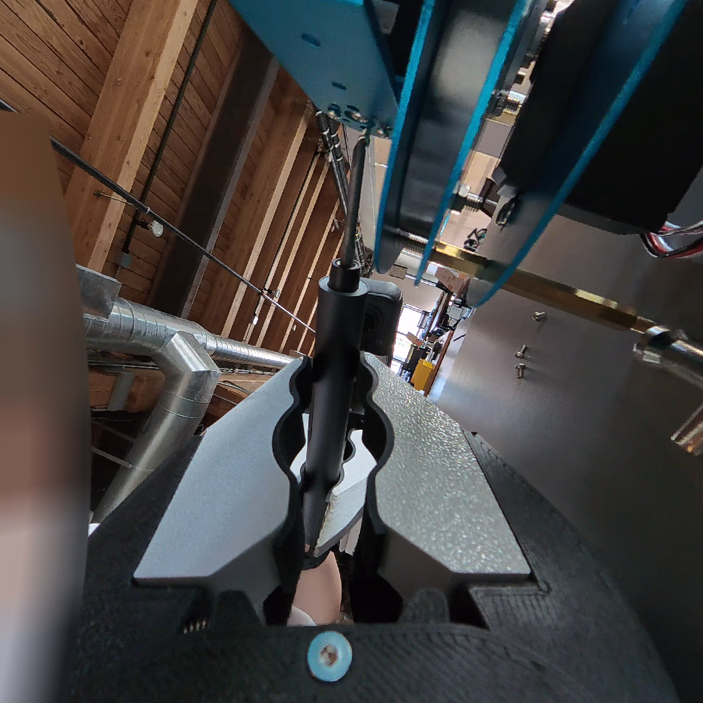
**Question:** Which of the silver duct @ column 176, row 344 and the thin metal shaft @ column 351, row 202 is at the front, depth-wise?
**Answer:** Measured from the camera, the closer of the silver duct @ column 176, row 344 and the thin metal shaft @ column 351, row 202 is the thin metal shaft.

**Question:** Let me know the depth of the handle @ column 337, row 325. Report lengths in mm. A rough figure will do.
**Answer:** Along the camera's viewing axis, the handle @ column 337, row 325 is 125 millimeters out.

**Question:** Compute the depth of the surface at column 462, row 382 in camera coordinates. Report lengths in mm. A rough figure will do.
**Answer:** The scene depth at the surface at column 462, row 382 is 338 millimeters.

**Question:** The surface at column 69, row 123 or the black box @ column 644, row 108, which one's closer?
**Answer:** Of the black box @ column 644, row 108 and the surface at column 69, row 123, nearest the camera position is the black box @ column 644, row 108.

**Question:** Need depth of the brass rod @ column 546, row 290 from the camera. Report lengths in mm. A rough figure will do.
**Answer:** The estimated depth of the brass rod @ column 546, row 290 from the camera is 109 millimeters.

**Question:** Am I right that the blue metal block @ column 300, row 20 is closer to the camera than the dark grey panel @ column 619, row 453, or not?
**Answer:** yes

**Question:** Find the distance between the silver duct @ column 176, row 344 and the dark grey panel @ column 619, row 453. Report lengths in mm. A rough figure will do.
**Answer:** distance from the silver duct @ column 176, row 344 to the dark grey panel @ column 619, row 453 is roughly 3017 millimeters

